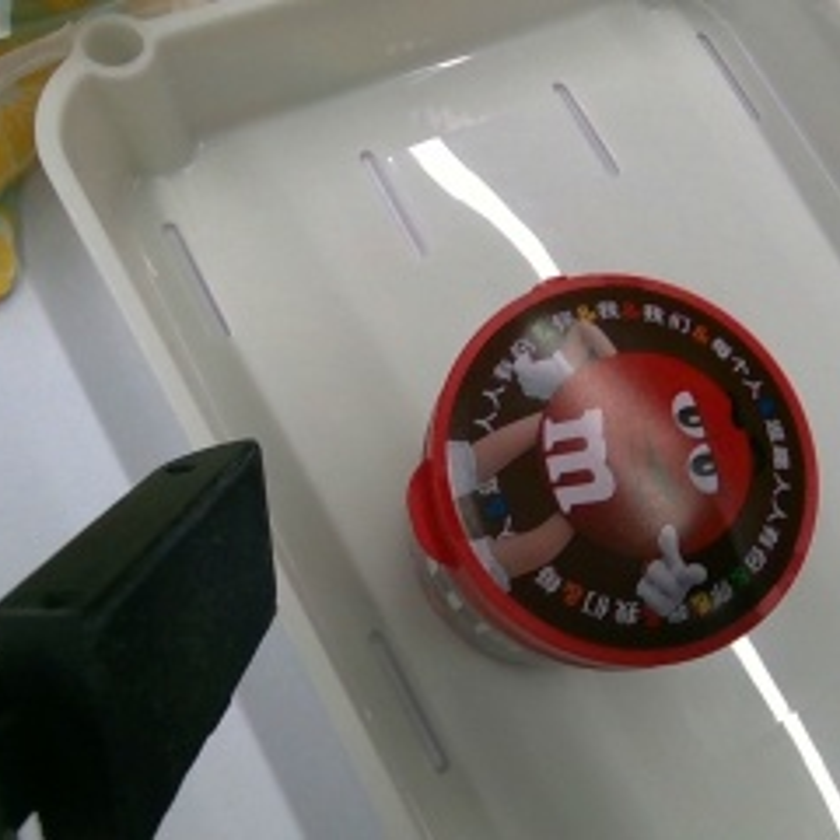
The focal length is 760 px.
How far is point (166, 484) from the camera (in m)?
0.081
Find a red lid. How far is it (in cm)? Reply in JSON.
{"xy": [610, 491], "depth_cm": 11.5}
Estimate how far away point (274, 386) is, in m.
0.188
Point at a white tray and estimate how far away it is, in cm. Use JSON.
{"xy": [334, 166], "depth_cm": 20.6}
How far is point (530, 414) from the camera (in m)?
0.117
